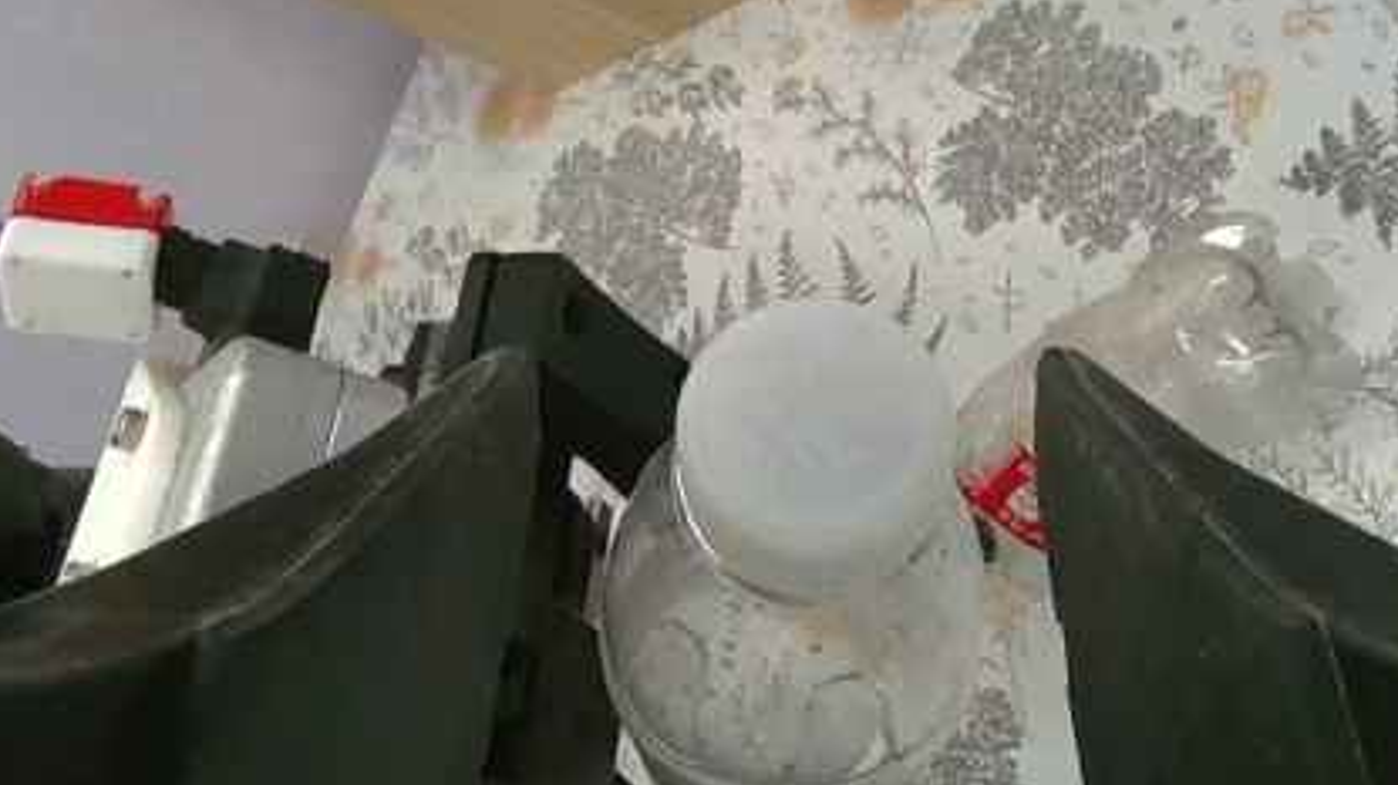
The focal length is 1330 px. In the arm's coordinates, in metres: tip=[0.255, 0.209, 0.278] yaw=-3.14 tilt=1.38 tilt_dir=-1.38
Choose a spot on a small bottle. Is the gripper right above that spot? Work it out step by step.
Small bottle: at (789, 594)
Spot straight below the gripper: (786, 384)
Gap right in the picture ≈ -0.011 m
Gap up in the picture ≈ -0.021 m
Picture right, in the arm's axes = (cos(yaw), sin(yaw)) = (cos(-3.14), sin(-3.14)) = (-1.000, -0.002)
Picture up, in the arm's axes = (-sin(yaw), cos(yaw)) = (0.002, -1.000)
Move = gap right * picture right + gap up * picture up = -0.011 * (-1.000, -0.002) + (-0.021) * (0.002, -1.000) = (0.011, 0.021) m
Goal = tip + move = (0.255, 0.209) + (0.011, 0.021) = (0.266, 0.230) m
Length of the move = sqrt(0.011^2 + 0.021^2) = 0.024 m
Lined up (within 0.02 m)? 0.024 >= 0.02, so no
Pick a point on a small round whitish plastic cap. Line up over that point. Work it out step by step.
Small round whitish plastic cap: at (813, 416)
Spot straight below the gripper: (786, 384)
Gap right in the picture ≈ 0.001 m
Gap up in the picture ≈ -0.003 m
Picture right, in the arm's axes = (cos(yaw), sin(yaw)) = (cos(-3.14), sin(-3.14)) = (-1.000, -0.002)
Picture up, in the arm's axes = (-sin(yaw), cos(yaw)) = (0.002, -1.000)
Move = gap right * picture right + gap up * picture up = 0.001 * (-1.000, -0.002) + (-0.003) * (0.002, -1.000) = (-0.001, 0.003) m
Goal = tip + move = (0.255, 0.209) + (-0.001, 0.003) = (0.254, 0.212) m
Length of the move = sqrt((-0.001)^2 + 0.003^2) = 0.003 m
Lined up already (within 0.02 m)? 0.003 < 0.02, so yes
